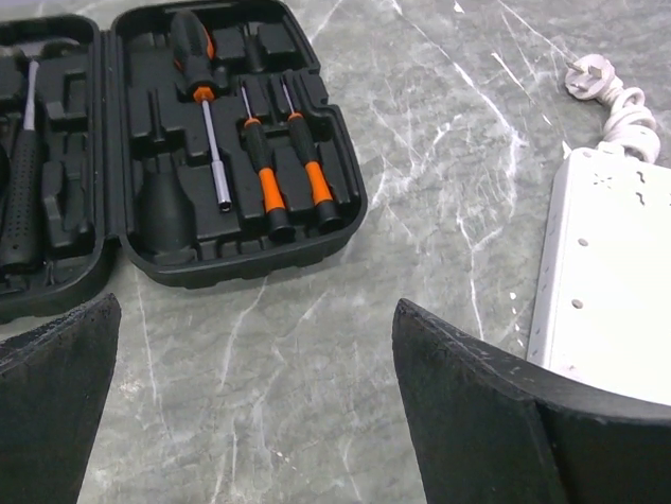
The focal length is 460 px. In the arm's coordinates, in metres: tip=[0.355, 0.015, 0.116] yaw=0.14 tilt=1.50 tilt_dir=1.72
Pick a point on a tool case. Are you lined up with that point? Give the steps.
Tool case: pixel (124, 193)
Spot straight below the gripper: (265, 404)
Error right in the picture ≈ -0.084 m
Error up in the picture ≈ 0.110 m
Picture right, in the arm's axes = (cos(yaw), sin(yaw)) = (cos(0.14), sin(0.14)) = (0.990, 0.140)
Picture up, in the arm's axes = (-sin(yaw), cos(yaw)) = (-0.140, 0.990)
Move = error right × picture right + error up × picture up = -0.084 × (0.990, 0.140) + 0.110 × (-0.140, 0.990) = (-0.099, 0.097) m
Goal = tip + move = (0.355, 0.015) + (-0.099, 0.097) = (0.256, 0.112) m
Distance to move = √((-0.099)² + 0.097²) = 0.139 m
Lined up (within 0.02 m)? 0.139 ≥ 0.02, so no
